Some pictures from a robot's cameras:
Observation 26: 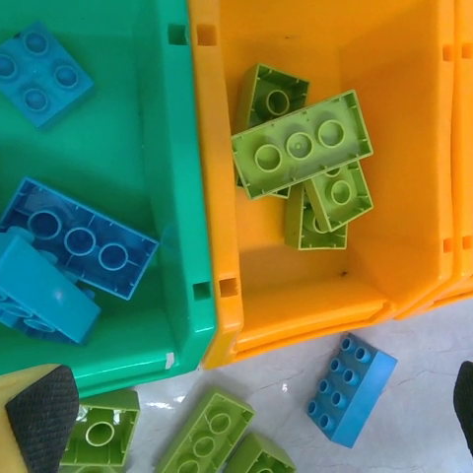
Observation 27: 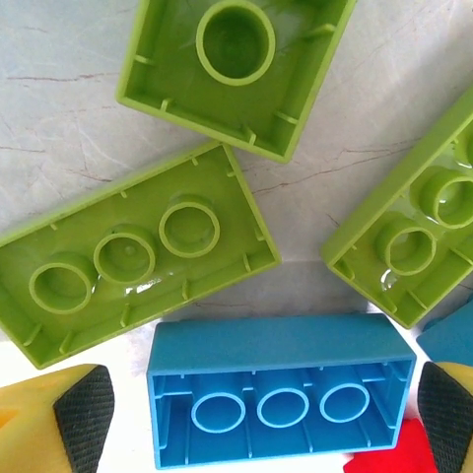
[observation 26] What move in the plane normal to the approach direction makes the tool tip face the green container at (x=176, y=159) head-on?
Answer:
3.0 cm left, 3.8 cm up
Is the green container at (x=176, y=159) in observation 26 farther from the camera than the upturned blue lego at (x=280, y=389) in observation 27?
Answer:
yes
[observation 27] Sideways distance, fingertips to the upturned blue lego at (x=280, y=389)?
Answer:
0.3 cm right
